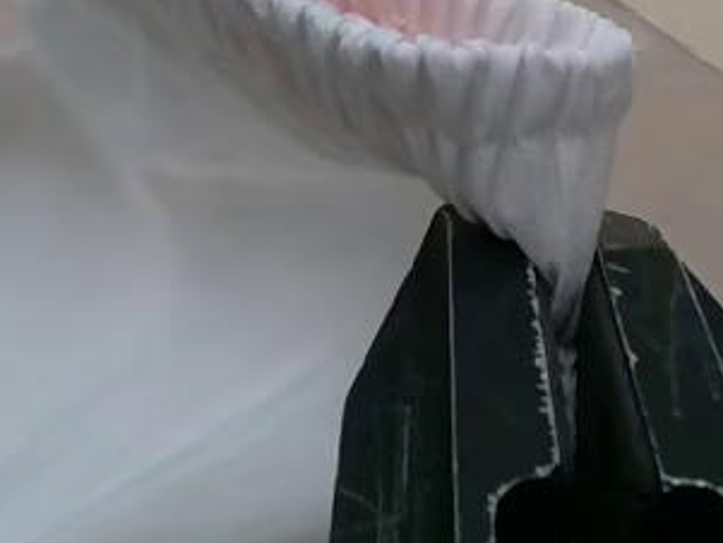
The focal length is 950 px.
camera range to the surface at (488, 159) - 70 mm
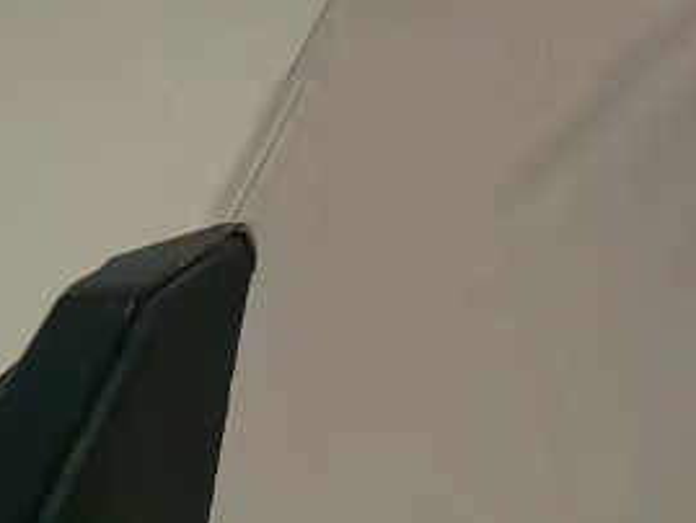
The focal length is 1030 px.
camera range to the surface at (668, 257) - 312 mm
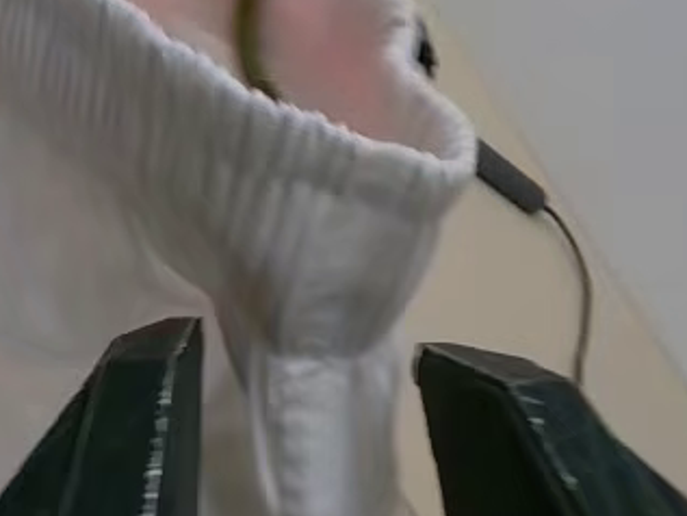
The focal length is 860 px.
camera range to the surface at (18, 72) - 117 mm
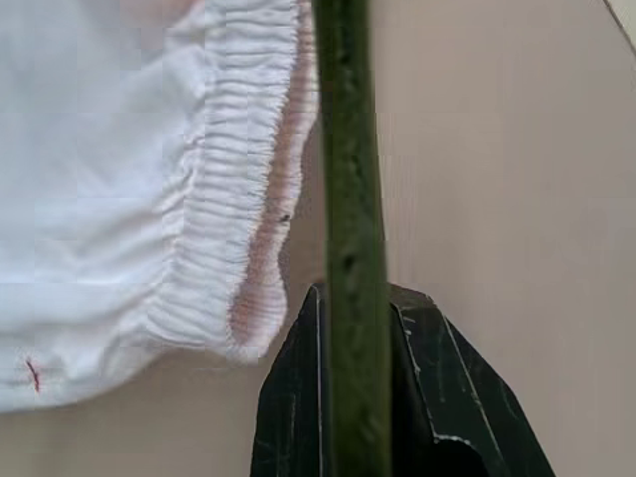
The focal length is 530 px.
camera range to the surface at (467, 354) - 70 mm
